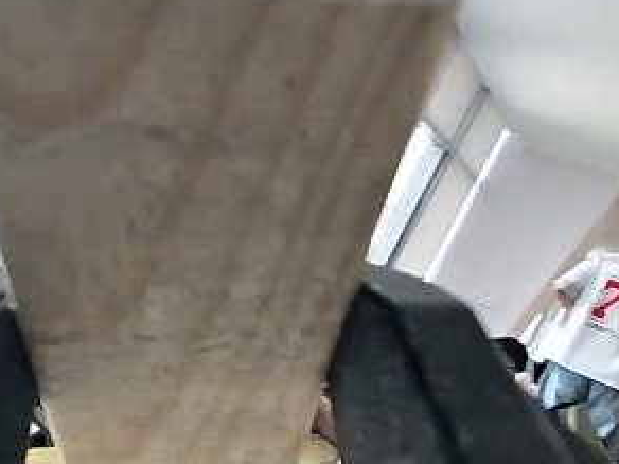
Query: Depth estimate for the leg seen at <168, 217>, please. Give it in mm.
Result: About 68 millimeters.
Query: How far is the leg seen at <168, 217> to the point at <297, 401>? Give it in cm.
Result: They're about 3.9 centimeters apart.
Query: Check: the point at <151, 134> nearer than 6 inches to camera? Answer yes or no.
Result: Yes.
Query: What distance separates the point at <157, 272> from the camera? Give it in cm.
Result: Looks like 7.3 centimeters.
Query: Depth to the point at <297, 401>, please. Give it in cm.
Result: 9.4 centimeters.
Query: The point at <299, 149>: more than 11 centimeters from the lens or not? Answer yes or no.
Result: No.
